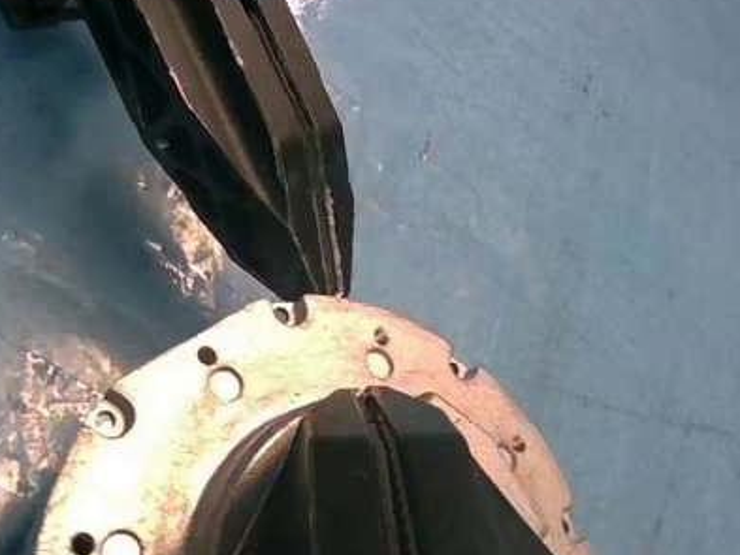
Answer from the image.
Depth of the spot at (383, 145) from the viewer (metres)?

0.205

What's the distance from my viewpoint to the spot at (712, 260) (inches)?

10.6

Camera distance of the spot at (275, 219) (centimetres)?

12.4

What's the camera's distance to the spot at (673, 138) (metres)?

0.288

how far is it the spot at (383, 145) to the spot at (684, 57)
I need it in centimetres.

17.2

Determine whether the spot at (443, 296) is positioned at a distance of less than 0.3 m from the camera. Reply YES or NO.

YES.

